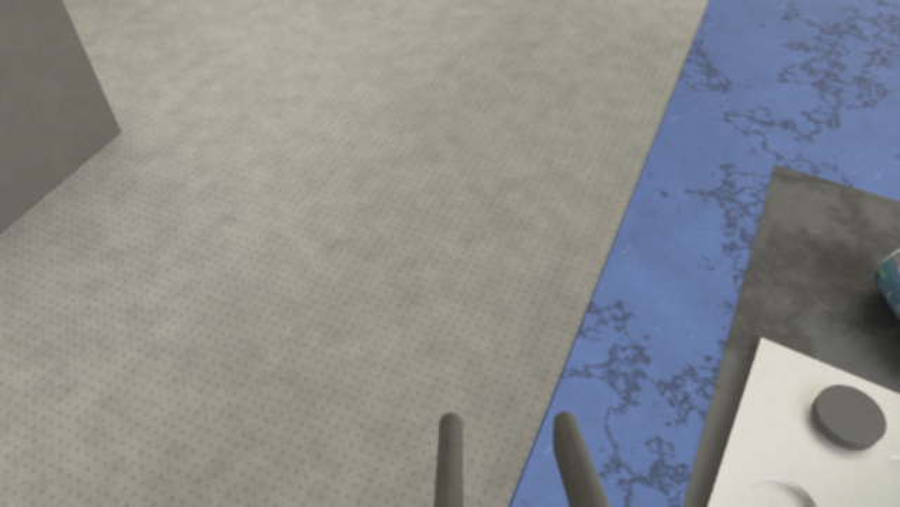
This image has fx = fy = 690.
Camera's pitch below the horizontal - 49 degrees
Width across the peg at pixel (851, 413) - 5.1 centimetres
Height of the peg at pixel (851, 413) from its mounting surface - 1.1 centimetres
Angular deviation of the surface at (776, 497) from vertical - 90 degrees
